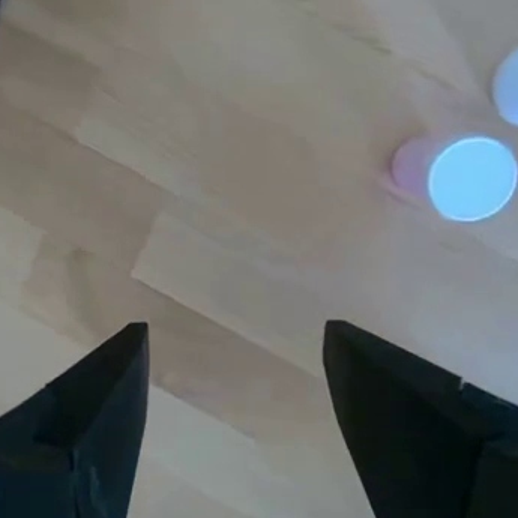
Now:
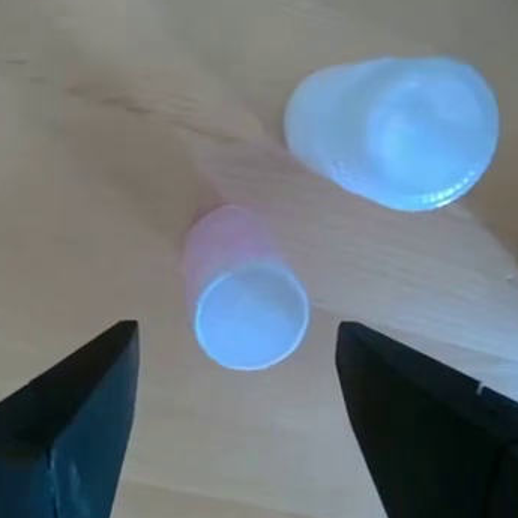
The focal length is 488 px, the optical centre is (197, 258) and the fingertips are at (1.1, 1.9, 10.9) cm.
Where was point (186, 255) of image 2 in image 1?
[396, 160]
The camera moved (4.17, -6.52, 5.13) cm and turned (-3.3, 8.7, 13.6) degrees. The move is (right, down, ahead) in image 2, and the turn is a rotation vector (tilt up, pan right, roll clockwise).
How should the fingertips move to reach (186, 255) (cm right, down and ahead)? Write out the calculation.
Same point in image 1: (396, 160)
Lens distortion: small
Without the rotation = (396, 160) rotated by (3.3, -8.7, -13.6) degrees = (287, 101)
Shift in y = 101 - 255 = -154 px
Pixels from centre = 101 - 258 = -157 px
Depth = (focal length × move down - pixels from centre × move ahead) / shift = (488 × (-6.52) - (-157) × 5.13) / (-154) = (-3181.76 - (-805.41)) / (-154) = -2376.35 / (-154) = 15.4 cm
Right of the camera = (x - centre x) × depth / focal length = (186 - 197) × 15.4 / 488 = -0.3 cm
Down from the camera = (y - centre y) × depth / focal length = (255 - 258) × 15.4 / 488 = -0.1 cm
From the fingertips = (right, down, depth) - fingertips = (-0.3, -0.1, 15.4) - (1.1, 1.9, 10.9) = (-1.4, -2.0, 4.5) cm
Between the fingers? no
